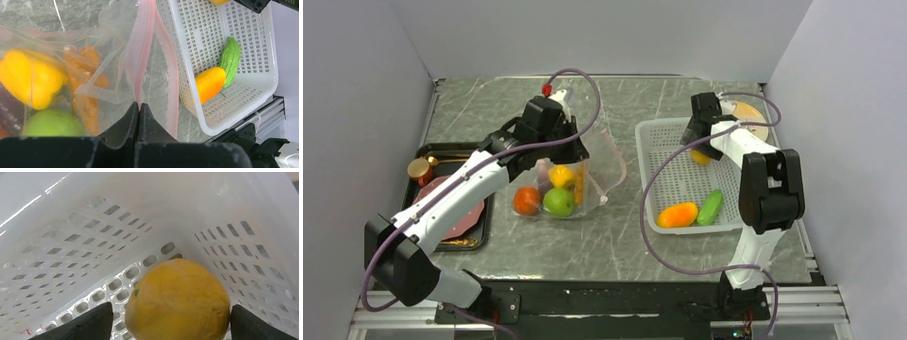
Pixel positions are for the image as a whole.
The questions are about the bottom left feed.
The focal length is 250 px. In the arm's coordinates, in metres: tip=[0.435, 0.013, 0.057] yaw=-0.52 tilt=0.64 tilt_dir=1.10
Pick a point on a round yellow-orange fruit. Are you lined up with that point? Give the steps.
Round yellow-orange fruit: pixel (177, 306)
Going straight down, the gripper lands at: (169, 310)
Offset right in the image ≈ 0.006 m
Offset up in the image ≈ 0.010 m
Image right, in the arm's axes = (cos(yaw), sin(yaw)) = (cos(-0.52), sin(-0.52)) = (0.868, -0.497)
Image up, in the arm's axes = (-sin(yaw), cos(yaw)) = (0.497, 0.868)
Move = offset right × image right + offset up × image up = 0.006 × (0.868, -0.497) + 0.010 × (0.497, 0.868) = (0.010, 0.006) m
Target = tip + move = (0.435, 0.013) + (0.010, 0.006) = (0.445, 0.019) m
Distance to move = √(0.010² + 0.006²) = 0.012 m
Lined up (within 0.02 m)? 0.012 < 0.02, so yes
